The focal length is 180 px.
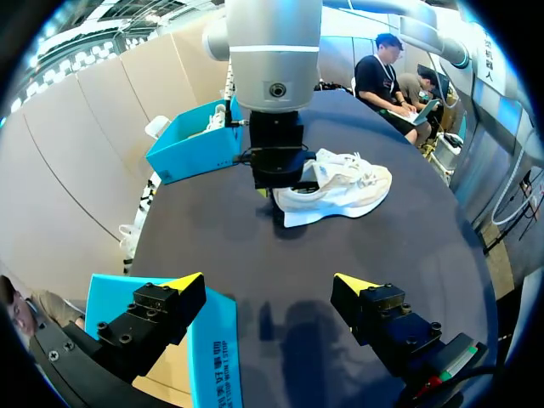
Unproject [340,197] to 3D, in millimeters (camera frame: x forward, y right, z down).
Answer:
(328, 135, -21)

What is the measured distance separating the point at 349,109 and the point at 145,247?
99.2 cm

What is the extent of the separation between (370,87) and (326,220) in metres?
1.406

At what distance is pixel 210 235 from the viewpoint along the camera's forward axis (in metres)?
0.408

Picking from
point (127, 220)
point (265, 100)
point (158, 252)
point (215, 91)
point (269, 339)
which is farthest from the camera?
point (215, 91)

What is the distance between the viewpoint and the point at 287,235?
0.370 metres

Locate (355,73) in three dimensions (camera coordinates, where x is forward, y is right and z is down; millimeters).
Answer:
(1097, 741, -1168)

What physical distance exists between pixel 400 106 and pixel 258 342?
174.7 cm

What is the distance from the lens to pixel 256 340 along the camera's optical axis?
24.9 cm

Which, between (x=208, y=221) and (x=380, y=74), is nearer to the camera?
(x=208, y=221)

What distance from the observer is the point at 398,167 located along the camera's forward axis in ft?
1.407

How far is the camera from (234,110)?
0.609m

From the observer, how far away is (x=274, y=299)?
293 millimetres

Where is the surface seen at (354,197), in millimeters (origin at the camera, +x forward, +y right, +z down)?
(334, 171, -22)

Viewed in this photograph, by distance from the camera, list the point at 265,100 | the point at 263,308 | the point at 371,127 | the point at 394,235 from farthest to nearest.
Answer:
the point at 371,127
the point at 394,235
the point at 263,308
the point at 265,100

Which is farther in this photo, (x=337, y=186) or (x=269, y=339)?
(x=337, y=186)

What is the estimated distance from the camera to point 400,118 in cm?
91.3

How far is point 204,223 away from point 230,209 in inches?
3.05

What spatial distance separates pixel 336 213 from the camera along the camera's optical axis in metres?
0.366

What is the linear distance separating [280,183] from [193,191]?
1.303 ft

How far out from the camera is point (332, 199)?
32.5 cm

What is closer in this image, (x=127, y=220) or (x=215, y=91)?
(x=127, y=220)

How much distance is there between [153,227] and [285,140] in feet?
1.544
